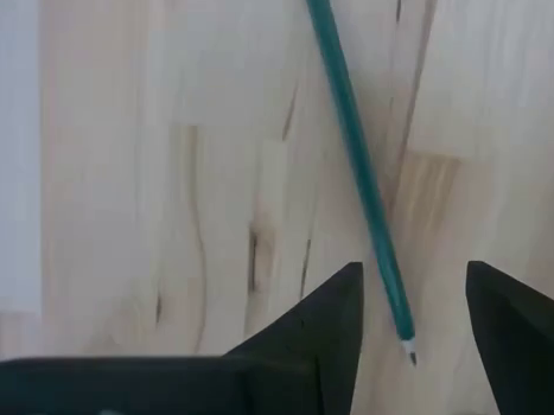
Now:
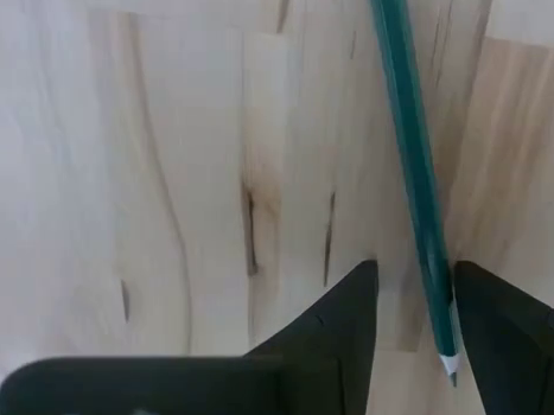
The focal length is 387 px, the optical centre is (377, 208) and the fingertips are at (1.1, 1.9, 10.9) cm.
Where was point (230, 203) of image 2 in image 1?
[241, 240]
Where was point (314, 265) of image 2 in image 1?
[294, 283]
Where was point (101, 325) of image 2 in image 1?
[137, 327]
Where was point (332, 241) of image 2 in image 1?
[307, 267]
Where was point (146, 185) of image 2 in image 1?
[189, 228]
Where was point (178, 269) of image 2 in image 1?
[200, 286]
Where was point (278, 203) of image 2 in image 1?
[273, 241]
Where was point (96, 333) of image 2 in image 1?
[132, 332]
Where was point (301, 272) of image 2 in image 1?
[285, 289]
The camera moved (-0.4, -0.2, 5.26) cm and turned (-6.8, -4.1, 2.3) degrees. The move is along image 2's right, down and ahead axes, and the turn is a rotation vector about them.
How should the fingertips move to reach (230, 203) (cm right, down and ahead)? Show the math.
Match in image 1: (241, 240)
Lens distortion: small
With the camera's turn undone = (241, 240) rotated by (6.8, 4.1, -2.3) degrees = (272, 199)
Shift in x = 272 - 230 = 42 px
Pixels from centre = 272 - 377 = -105 px
Depth = (focal length · move right - pixels from centre · move ahead) / shift = (387 · (-0.4) - (-105) · 5.26) / 42 = (-154.8 - (-552.3)) / 42 = 397.5 / 42 = 9.5 cm
Right of the camera = (x - centre x) · depth / focal length = (230 - 377) · 9.5 / 387 = -3.6 cm
Down from the camera = (y - centre y) · depth / focal length = (203 - 208) · 9.5 / 387 = -0.1 cm
Offset = (right, down, depth) - fingertips = (-3.6, -0.1, 9.5) - (1.1, 1.9, 10.9) = (-4.7, -2.0, -1.4) cm
Is that point where the fingertips would close? no
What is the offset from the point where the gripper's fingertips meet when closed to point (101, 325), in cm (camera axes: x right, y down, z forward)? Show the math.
Match in image 1: (137, 327)
Lens distortion: small
With the camera's turn undone = (137, 327) rotated by (6.8, 4.1, -2.3) degrees = (184, 283)
Shift in x = 184 - 101 = 83 px
Pixels from centre = 184 - 377 = -193 px
Depth = (focal length · move right - pixels from centre · move ahead) / shift = (387 · (-0.4) - (-193) · 5.26) / 83 = (-154.8 - (-1015.18)) / 83 = 860.38 / 83 = 10.4 cm
Right of the camera = (x - centre x) · depth / focal length = (101 - 377) · 10.4 / 387 = -7.4 cm
Down from the camera = (y - centre y) · depth / focal length = (325 - 208) · 10.4 / 387 = 3.1 cm
Offset = (right, down, depth) - fingertips = (-7.4, 3.1, 10.4) - (1.1, 1.9, 10.9) = (-8.5, 1.2, -0.5) cm
Is that point where the fingertips would close? no
